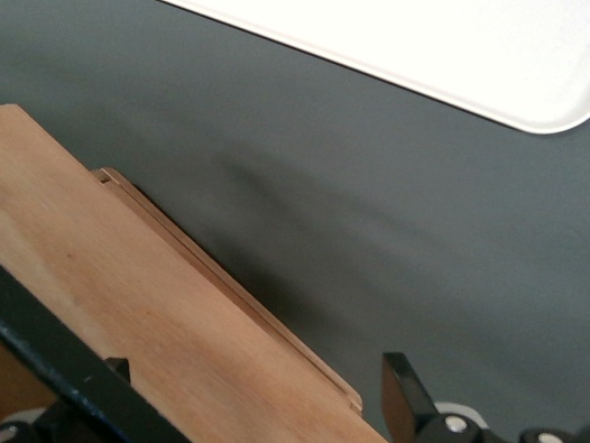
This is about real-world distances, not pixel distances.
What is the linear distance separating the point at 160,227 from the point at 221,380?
0.789 ft

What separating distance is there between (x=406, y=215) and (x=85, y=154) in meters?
0.315

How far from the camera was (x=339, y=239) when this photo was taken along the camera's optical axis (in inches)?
14.88

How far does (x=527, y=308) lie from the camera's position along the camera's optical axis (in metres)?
0.353

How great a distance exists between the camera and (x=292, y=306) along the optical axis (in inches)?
16.47

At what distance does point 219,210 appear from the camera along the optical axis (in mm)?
403

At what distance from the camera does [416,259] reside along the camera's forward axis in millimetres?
365

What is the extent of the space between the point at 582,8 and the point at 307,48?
0.177 m

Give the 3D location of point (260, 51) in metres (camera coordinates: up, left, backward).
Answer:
(0.135, 0.027, -0.338)

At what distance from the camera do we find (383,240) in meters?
0.367

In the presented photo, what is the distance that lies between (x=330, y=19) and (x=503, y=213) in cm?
19.4

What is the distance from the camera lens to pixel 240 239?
408 millimetres

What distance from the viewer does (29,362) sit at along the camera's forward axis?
10.4 cm

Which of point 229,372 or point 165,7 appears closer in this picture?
point 229,372

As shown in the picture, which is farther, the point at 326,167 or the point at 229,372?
the point at 326,167

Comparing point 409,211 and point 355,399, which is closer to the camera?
point 409,211

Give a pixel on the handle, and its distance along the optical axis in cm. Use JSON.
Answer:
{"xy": [26, 335], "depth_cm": 10.6}

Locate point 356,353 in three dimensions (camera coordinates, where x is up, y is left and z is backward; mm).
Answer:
(-126, -58, -417)
